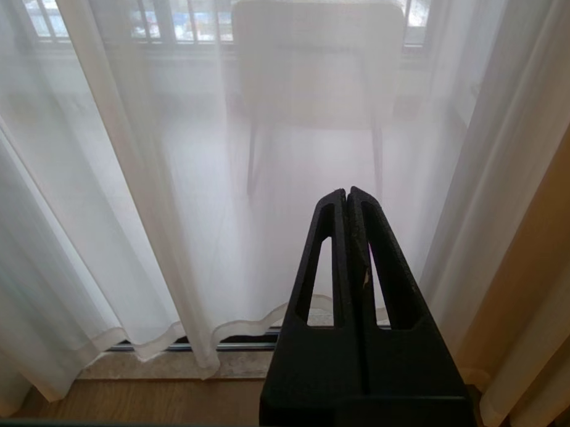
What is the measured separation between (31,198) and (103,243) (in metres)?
0.16

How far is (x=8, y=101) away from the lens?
618 mm

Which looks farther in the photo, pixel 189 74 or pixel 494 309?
pixel 494 309

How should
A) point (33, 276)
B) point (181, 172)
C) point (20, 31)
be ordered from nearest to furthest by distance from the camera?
point (20, 31) < point (181, 172) < point (33, 276)

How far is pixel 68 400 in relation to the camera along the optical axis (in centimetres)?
109.8

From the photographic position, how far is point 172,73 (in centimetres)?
59.9

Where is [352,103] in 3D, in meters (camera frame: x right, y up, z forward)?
(0.115, 0.187, 0.662)

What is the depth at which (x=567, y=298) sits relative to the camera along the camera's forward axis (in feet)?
2.31

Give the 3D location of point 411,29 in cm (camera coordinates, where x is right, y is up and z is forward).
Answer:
(19.1, 27.7, 58.1)

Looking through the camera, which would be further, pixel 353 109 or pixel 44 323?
pixel 44 323

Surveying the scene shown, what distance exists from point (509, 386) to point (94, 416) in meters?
1.07

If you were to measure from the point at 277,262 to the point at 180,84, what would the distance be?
19.09 inches

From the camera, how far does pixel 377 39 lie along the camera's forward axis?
59.0 cm

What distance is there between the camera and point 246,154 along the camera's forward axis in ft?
2.33

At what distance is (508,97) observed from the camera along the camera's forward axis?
0.57m

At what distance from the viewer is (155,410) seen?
3.514 feet

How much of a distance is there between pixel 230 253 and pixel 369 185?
348 millimetres

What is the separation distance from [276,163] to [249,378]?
68.6cm

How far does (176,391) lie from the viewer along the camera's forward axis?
110.4 centimetres

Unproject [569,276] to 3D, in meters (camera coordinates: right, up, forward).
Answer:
(0.534, -0.118, 0.691)

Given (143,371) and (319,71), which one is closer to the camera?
(319,71)

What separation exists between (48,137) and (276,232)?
0.45 meters

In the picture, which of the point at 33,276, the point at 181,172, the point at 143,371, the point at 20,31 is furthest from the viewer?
the point at 143,371
